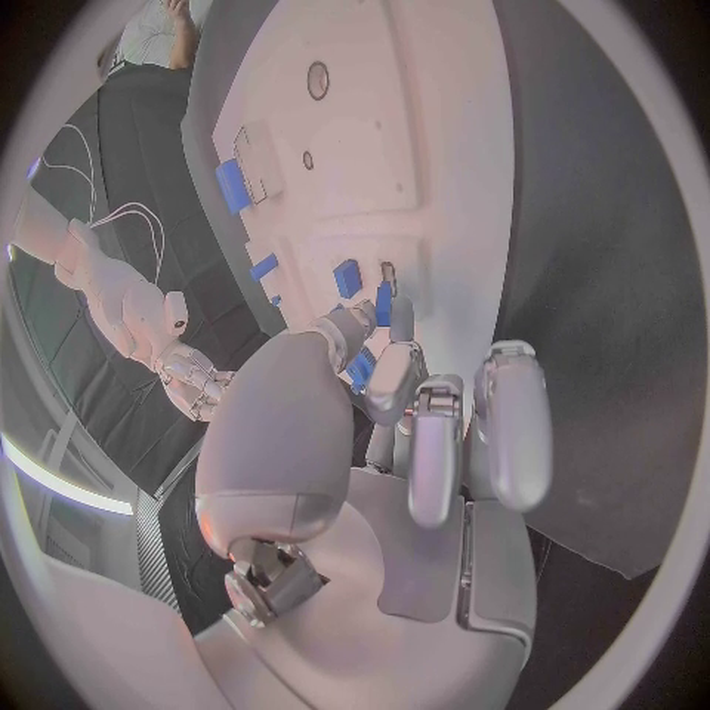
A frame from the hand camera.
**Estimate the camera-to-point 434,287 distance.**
5.1 in

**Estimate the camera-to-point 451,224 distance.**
3.8 in

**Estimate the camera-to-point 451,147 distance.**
2.8 in

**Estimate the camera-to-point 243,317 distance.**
45.2 in

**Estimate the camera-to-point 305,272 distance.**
9.4 in

